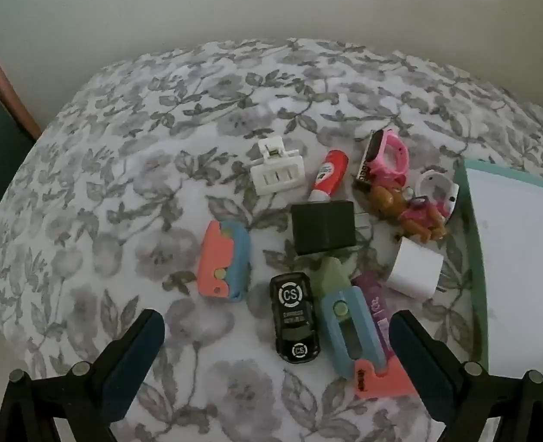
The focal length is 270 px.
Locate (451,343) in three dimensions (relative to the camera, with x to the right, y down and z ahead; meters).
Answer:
(0.158, 0.106, 0.176)

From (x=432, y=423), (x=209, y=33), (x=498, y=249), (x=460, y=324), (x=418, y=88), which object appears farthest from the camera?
(x=209, y=33)

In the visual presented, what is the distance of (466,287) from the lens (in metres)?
0.197

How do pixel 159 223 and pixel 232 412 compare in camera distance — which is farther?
pixel 159 223

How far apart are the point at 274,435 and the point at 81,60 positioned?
1044mm

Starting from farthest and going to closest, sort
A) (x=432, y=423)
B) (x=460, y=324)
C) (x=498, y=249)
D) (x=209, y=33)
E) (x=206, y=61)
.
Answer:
(x=209, y=33) → (x=206, y=61) → (x=498, y=249) → (x=460, y=324) → (x=432, y=423)

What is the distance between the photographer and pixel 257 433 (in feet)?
0.537

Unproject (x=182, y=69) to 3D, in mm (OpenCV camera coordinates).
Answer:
(-177, -302, 447)

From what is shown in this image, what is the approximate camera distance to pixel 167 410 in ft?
0.584

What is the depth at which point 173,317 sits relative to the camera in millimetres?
221

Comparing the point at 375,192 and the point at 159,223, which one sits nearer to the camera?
the point at 375,192

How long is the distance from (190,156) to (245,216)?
4.54 inches

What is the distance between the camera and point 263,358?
19.6cm

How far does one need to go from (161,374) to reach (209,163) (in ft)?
0.760

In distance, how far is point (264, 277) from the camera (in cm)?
23.1

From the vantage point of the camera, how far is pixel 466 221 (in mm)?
219

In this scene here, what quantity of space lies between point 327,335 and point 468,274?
15.4 centimetres

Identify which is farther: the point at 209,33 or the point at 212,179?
the point at 209,33

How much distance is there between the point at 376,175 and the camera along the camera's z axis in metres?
0.246

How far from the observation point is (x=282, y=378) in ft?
0.611

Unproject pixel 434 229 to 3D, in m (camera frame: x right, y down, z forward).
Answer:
(0.135, 0.006, 0.191)

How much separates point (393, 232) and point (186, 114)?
32.4 cm

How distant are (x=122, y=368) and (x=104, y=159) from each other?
0.382 meters
